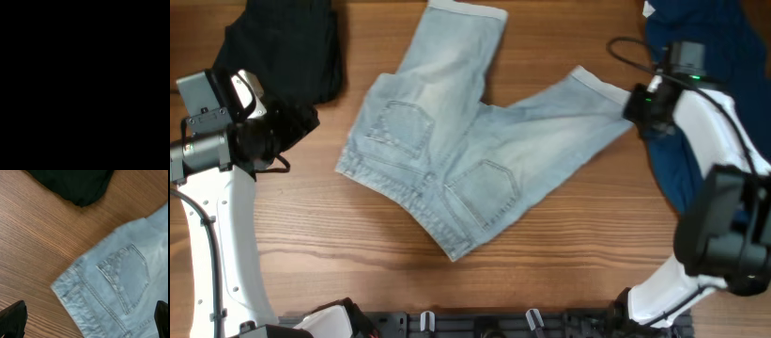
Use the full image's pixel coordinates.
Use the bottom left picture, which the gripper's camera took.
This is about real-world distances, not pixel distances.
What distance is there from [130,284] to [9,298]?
0.258 m

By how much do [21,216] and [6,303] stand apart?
157 millimetres

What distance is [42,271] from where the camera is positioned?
11.51 inches

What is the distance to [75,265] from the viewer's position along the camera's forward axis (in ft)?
1.028

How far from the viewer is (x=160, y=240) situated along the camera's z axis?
39.0 centimetres

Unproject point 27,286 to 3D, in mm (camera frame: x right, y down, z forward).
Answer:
(-104, 60, 283)

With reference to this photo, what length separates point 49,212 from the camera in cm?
30.0

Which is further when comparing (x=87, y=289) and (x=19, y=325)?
(x=87, y=289)

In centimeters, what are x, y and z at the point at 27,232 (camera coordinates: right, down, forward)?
(-10.4, -4.0, 28.6)

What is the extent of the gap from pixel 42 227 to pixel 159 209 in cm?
30.6

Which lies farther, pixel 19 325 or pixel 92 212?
pixel 92 212

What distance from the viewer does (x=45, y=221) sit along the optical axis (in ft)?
0.975

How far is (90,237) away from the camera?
32.7 cm

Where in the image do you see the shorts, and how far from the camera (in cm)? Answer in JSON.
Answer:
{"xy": [148, 272], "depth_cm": 37.4}

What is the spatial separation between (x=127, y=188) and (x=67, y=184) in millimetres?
169

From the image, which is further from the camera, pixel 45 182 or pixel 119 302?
pixel 119 302

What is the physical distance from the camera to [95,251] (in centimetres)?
32.9

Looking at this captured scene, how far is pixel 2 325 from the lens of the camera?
0.240 ft
